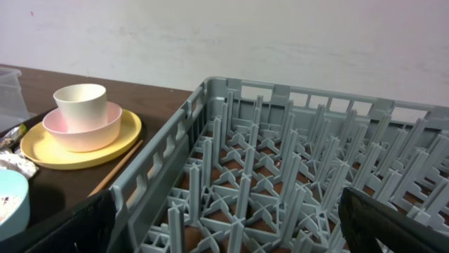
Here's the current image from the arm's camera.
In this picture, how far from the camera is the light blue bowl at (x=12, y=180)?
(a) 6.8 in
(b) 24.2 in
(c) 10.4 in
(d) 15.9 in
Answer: (c) 10.4 in
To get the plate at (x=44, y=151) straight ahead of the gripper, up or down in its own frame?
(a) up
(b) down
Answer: (b) down
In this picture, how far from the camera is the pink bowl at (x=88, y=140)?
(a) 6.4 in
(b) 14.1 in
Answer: (b) 14.1 in
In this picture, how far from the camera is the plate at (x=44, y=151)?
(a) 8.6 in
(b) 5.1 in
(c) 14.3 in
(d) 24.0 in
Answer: (c) 14.3 in
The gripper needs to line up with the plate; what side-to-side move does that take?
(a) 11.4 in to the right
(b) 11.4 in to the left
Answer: (b) 11.4 in to the left
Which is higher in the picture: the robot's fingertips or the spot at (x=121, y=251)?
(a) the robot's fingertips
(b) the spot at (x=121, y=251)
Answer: (a) the robot's fingertips
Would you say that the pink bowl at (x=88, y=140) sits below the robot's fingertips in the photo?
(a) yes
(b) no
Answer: (b) no
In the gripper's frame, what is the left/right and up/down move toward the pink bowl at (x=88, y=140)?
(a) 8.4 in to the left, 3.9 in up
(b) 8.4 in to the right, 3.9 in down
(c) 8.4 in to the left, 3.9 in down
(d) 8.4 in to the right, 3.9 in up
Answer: (c) 8.4 in to the left, 3.9 in down
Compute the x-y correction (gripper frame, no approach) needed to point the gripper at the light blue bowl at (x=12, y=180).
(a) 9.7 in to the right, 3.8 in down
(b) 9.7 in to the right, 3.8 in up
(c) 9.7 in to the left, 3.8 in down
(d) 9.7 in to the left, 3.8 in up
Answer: (c) 9.7 in to the left, 3.8 in down
